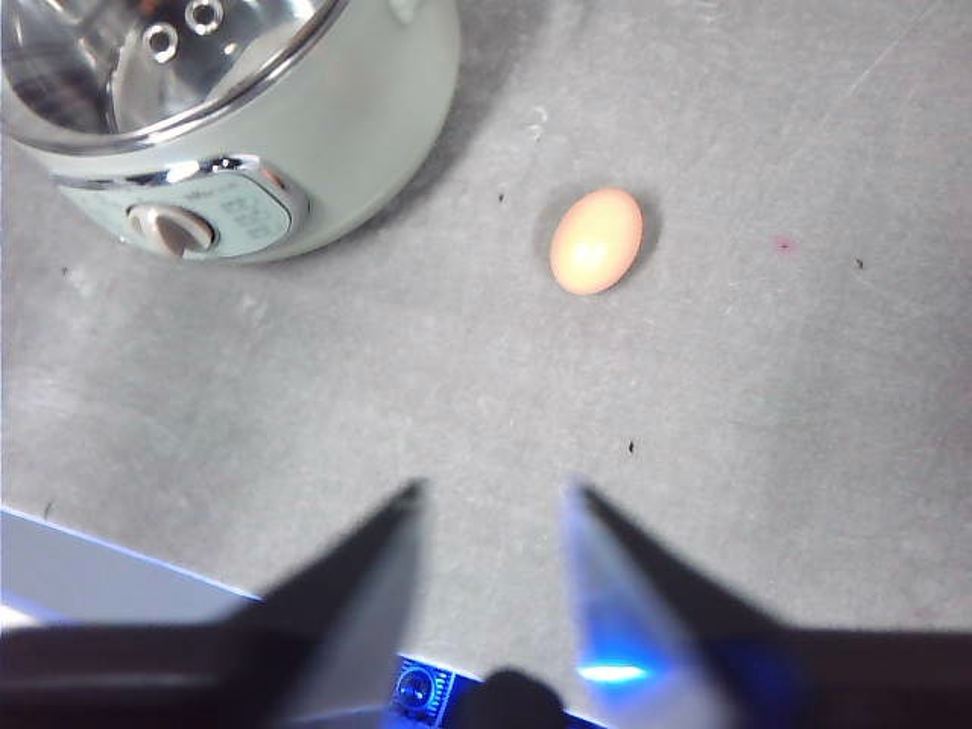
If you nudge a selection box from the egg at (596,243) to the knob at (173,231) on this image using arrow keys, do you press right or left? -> left
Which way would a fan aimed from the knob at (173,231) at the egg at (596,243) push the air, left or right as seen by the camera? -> right
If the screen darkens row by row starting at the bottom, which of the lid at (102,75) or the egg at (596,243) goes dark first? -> the egg
